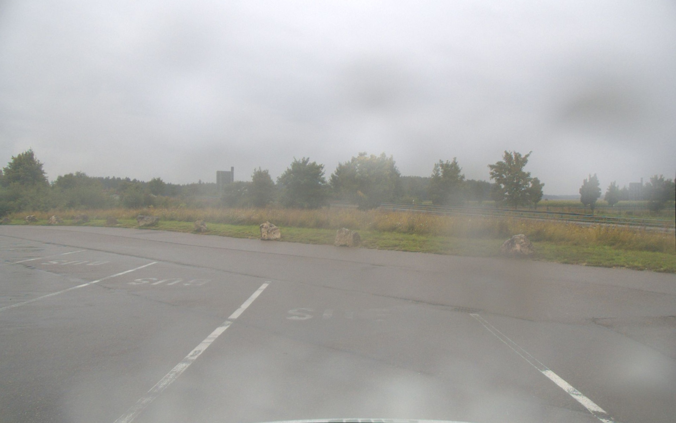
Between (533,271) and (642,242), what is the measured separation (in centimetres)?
499

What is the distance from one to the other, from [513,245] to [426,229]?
5782 millimetres

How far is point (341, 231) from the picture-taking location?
2000 centimetres

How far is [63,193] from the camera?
246ft

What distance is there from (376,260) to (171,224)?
62.1 feet

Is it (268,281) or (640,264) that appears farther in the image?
(640,264)

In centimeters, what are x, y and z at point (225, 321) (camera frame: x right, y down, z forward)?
(-164, 150, 791)

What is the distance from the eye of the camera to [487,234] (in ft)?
63.7

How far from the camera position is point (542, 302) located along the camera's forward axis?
9.40 meters

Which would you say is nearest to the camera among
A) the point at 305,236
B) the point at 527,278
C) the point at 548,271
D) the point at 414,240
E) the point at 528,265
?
the point at 527,278

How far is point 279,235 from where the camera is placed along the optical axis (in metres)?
22.9

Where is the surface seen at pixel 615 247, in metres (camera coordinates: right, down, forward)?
(7.63, 1.07, 15.95)

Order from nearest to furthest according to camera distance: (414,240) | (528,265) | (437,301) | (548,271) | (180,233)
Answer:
(437,301), (548,271), (528,265), (414,240), (180,233)

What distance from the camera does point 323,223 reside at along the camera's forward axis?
25149 mm

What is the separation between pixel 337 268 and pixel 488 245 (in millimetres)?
5633

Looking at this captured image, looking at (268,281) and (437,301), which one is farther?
(268,281)

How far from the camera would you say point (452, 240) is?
18756 millimetres

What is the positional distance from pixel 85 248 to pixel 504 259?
14.2 metres

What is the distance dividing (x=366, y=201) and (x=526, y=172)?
844 inches

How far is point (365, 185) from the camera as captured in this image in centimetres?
5585

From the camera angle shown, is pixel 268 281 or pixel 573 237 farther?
pixel 573 237

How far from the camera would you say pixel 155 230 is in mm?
29744

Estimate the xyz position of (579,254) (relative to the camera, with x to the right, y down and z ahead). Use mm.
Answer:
(6290, 1182, 15180)
